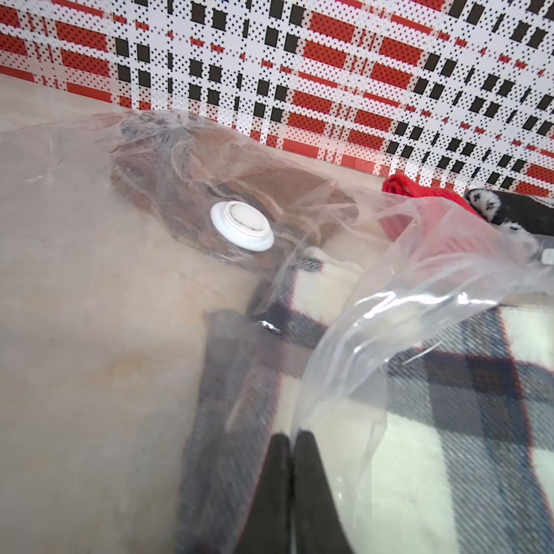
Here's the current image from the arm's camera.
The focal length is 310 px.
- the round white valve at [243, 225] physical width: 3.8 cm.
